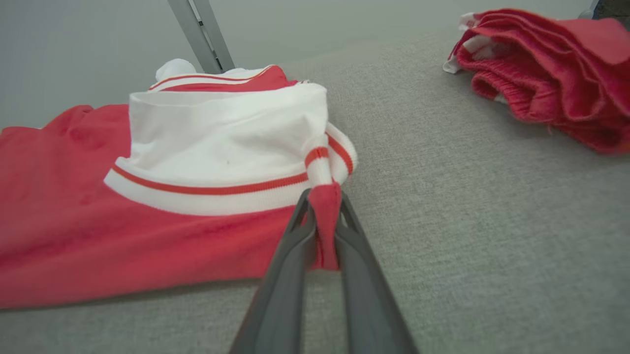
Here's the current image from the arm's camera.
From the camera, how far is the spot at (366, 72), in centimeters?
The camera sees the spot at (366, 72) at a depth of 24.5 centimeters.
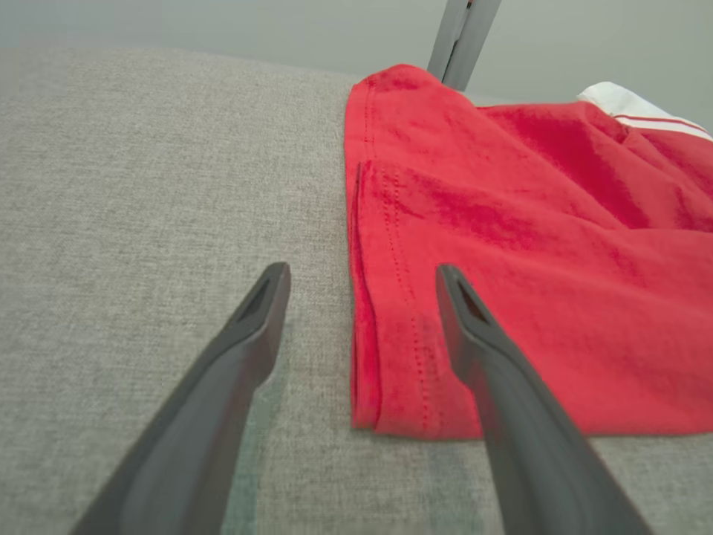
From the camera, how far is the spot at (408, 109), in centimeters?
The camera sees the spot at (408, 109) at a depth of 22.2 centimeters.
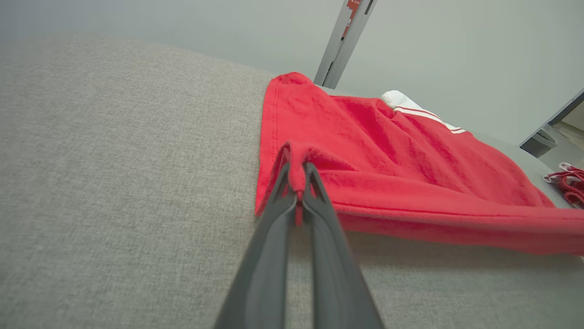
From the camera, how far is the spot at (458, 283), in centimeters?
The camera sees the spot at (458, 283) at a depth of 17.6 centimeters.
